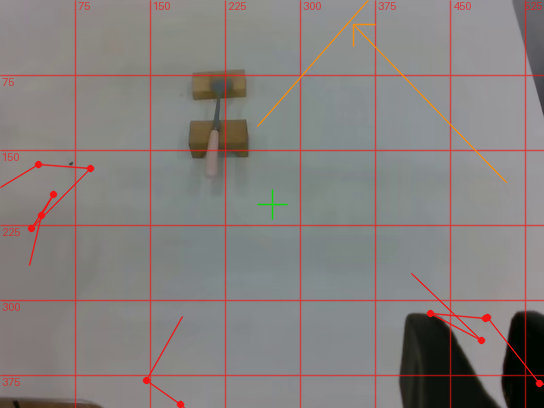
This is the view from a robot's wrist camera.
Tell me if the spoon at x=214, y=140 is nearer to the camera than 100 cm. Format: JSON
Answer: {"value": true}
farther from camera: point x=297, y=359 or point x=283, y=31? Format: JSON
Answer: {"value": "point x=283, y=31"}
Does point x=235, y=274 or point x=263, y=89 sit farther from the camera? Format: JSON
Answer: {"value": "point x=263, y=89"}
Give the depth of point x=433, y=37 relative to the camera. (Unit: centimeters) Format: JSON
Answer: {"value_cm": 65.7}
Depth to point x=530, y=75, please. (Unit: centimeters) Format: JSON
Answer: {"value_cm": 62.3}
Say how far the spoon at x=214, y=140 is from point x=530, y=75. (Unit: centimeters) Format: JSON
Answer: {"value_cm": 39.0}
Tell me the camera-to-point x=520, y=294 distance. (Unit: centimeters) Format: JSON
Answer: {"value_cm": 49.1}
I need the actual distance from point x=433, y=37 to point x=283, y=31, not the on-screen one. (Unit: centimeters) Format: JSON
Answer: {"value_cm": 19.0}
